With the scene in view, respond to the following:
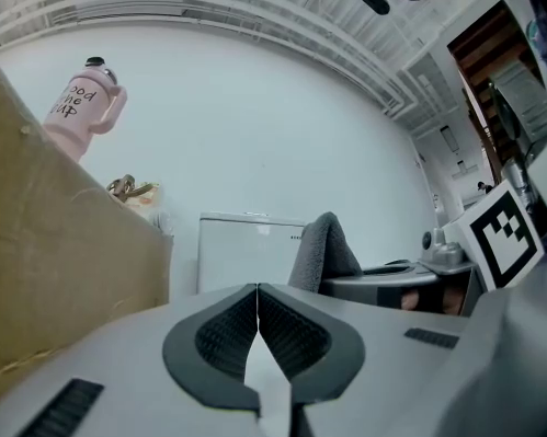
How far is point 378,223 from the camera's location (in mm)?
1203

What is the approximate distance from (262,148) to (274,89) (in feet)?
2.01

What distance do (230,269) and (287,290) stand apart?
38.3cm

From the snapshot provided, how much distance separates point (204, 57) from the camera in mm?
824

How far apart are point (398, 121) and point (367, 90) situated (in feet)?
3.12

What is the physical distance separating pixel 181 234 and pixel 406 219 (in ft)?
6.29

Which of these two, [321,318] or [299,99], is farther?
[299,99]

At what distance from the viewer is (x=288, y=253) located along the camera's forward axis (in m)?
0.54

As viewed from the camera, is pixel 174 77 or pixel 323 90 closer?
pixel 174 77

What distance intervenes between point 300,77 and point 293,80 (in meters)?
0.16

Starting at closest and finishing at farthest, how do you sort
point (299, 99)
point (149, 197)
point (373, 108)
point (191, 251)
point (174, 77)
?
point (149, 197) → point (191, 251) → point (174, 77) → point (299, 99) → point (373, 108)

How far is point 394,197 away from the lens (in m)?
1.43

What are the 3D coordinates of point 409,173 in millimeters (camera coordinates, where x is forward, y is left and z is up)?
(1812, -1787, 553)

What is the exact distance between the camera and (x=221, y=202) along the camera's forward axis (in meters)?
0.70

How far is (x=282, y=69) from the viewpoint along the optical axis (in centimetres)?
116.0

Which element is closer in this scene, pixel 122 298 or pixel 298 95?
pixel 122 298

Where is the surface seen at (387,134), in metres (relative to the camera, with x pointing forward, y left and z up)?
(1.785, -1.501, 1.061)

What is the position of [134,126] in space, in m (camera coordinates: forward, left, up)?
(0.562, 0.662, 0.438)

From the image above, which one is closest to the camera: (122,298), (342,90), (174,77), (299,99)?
(122,298)

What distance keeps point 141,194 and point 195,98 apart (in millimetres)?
716

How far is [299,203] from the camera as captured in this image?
891 millimetres

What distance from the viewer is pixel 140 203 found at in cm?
40.1

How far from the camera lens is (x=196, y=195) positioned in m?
0.65
